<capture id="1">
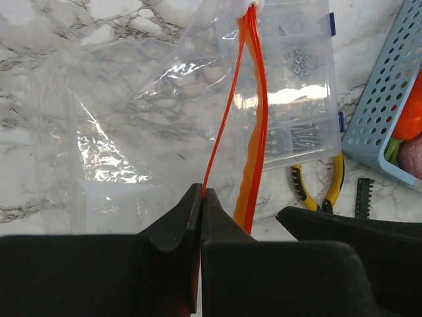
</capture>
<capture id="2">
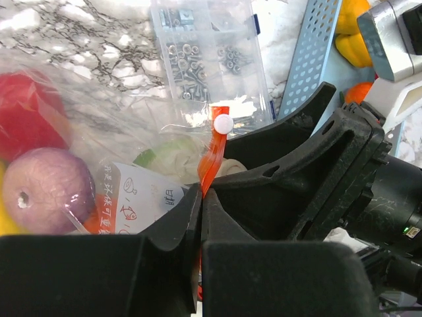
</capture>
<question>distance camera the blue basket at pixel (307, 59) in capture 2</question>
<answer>38.9 cm</answer>
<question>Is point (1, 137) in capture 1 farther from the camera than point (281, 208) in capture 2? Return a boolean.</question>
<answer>true</answer>
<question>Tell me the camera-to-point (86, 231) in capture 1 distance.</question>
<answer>31.5 cm</answer>
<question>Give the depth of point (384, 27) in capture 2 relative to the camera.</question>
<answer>12.4 cm</answer>
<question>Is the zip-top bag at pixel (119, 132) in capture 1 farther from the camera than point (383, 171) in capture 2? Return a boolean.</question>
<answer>true</answer>
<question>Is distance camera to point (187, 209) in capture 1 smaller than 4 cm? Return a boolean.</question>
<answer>false</answer>
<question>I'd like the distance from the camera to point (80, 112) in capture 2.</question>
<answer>29.2 cm</answer>
